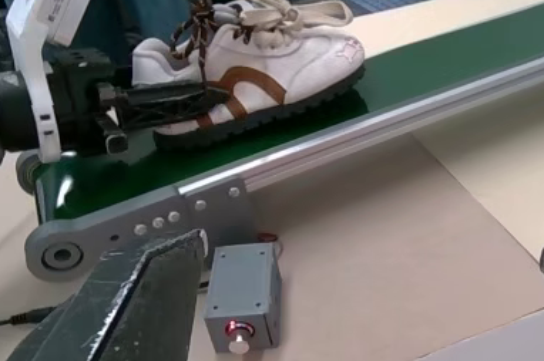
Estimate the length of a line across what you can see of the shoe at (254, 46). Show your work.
Real size ≈ 15.0 cm
Opposite edges: (145, 84), (350, 14)
Size in the image = √((350 - 145)² + (84 - 14)²) = 217 px
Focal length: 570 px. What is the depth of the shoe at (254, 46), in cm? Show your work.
Distance from the camera = focal length × real size / size in the image = 570 × 15.0 / 217 = 39.4 cm
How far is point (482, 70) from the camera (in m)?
0.438
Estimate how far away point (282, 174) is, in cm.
38.2
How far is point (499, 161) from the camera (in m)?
0.459
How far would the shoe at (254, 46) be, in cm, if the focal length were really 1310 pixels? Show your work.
Distance from the camera = focal length × real size / size in the image = 1310 × 15.0 / 217 = 90.6 cm
